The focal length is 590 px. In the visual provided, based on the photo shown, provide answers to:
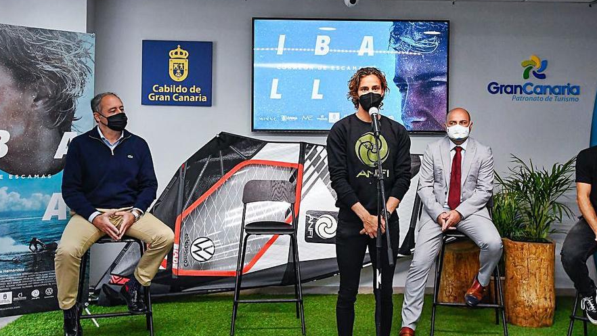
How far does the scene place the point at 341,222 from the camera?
2.89m

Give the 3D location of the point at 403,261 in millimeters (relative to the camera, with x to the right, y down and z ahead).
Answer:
(896, 804, 5042)

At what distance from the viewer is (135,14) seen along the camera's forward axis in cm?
505

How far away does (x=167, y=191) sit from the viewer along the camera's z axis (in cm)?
492

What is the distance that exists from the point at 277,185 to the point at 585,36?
9.76ft

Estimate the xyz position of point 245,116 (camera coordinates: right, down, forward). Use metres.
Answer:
(-0.45, -0.44, 5.07)

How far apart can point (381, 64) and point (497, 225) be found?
1634mm

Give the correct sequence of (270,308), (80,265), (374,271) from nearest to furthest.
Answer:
(374,271) → (80,265) → (270,308)

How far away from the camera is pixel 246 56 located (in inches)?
200

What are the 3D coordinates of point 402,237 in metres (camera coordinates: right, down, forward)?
(0.86, 0.57, 4.85)

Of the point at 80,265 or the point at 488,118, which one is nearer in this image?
the point at 80,265

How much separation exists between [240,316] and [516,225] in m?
2.15

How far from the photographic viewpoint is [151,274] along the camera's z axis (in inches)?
143

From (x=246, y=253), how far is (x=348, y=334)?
6.60 feet

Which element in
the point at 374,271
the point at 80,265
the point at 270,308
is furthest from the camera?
the point at 270,308

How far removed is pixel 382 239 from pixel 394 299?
2.10m

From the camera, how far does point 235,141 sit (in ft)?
16.3

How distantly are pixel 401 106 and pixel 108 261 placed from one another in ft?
9.20

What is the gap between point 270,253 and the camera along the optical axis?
15.8 feet

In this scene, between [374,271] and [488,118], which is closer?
[374,271]

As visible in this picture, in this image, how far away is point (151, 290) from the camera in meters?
4.62

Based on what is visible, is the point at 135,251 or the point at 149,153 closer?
the point at 149,153

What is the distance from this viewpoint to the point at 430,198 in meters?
3.93
